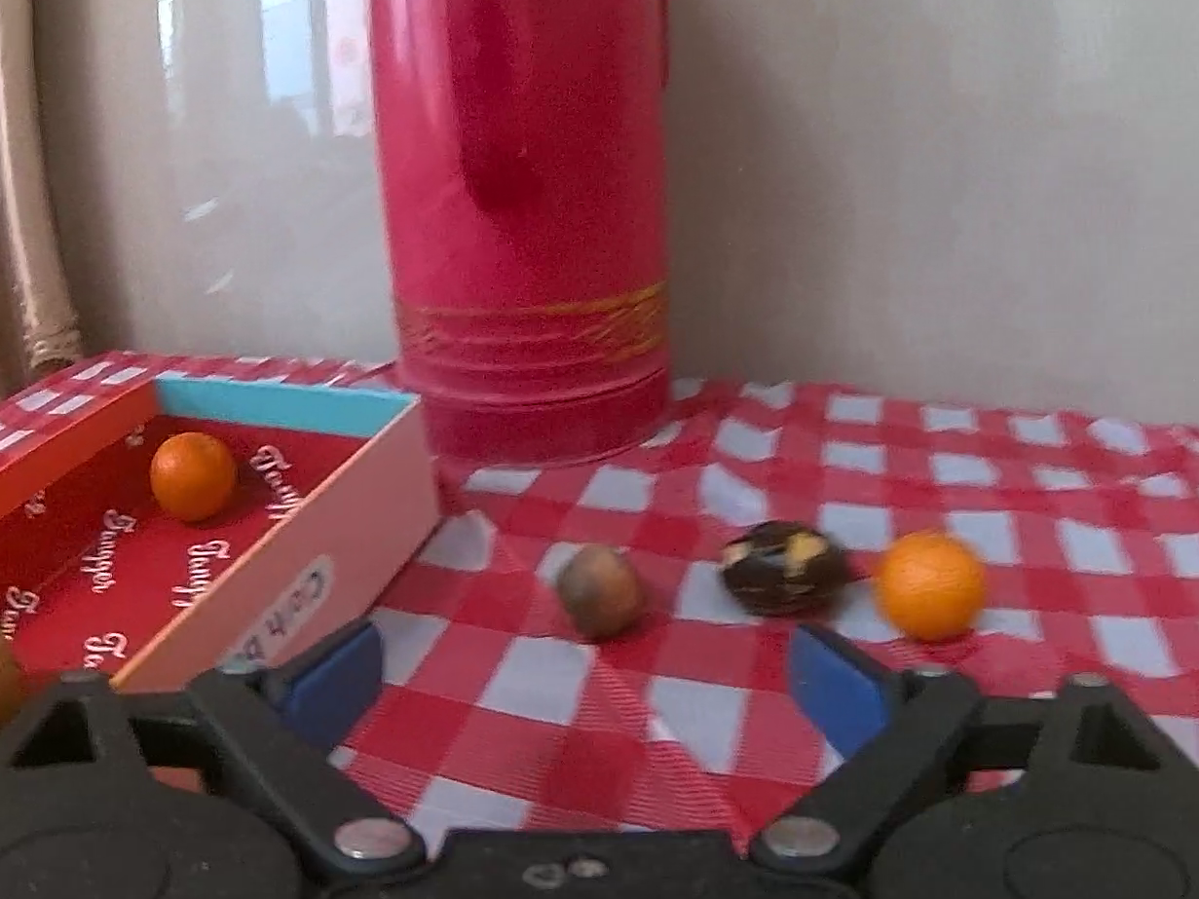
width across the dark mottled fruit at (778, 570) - 3.1 centimetres
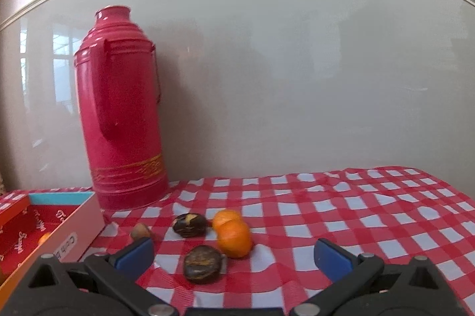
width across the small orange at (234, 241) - 3.5 centimetres
